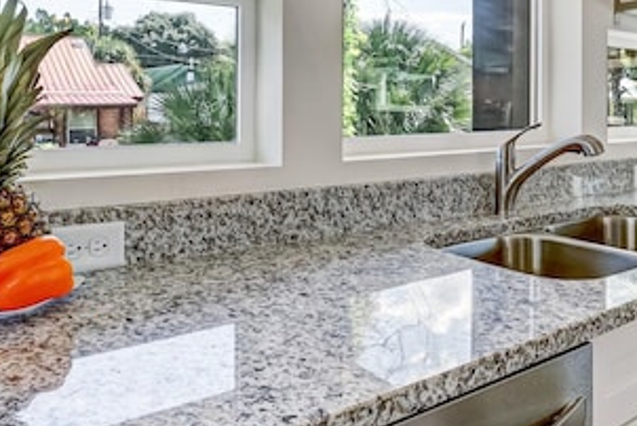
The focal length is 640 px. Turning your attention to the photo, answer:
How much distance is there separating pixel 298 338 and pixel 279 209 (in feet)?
1.81

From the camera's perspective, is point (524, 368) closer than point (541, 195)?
Yes

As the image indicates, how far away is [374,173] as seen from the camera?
1514mm

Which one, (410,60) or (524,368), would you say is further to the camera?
(410,60)

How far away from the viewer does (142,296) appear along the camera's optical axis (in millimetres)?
1040

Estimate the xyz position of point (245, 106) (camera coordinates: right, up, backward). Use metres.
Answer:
(-0.15, 0.24, -1.42)

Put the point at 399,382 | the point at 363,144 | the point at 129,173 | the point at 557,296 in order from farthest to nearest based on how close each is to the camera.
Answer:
1. the point at 363,144
2. the point at 129,173
3. the point at 557,296
4. the point at 399,382

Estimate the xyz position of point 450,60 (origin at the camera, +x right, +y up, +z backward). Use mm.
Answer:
(387, 447, -1799)

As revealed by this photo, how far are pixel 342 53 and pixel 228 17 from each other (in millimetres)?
260

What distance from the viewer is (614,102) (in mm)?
2231

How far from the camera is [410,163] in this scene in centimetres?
157

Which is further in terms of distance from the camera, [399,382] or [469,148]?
[469,148]

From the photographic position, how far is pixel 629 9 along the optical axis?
77.1 inches

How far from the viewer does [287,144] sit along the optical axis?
4.54 ft

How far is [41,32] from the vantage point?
1217mm

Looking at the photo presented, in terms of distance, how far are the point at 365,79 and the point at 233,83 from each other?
0.38m

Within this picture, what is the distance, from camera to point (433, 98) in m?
1.77

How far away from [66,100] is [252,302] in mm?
563

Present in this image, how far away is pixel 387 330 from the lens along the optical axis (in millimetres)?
860

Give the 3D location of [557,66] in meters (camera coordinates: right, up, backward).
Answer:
(0.78, 0.48, -1.96)

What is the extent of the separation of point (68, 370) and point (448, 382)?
417mm

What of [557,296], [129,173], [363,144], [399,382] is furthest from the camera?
[363,144]

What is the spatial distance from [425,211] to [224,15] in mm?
663
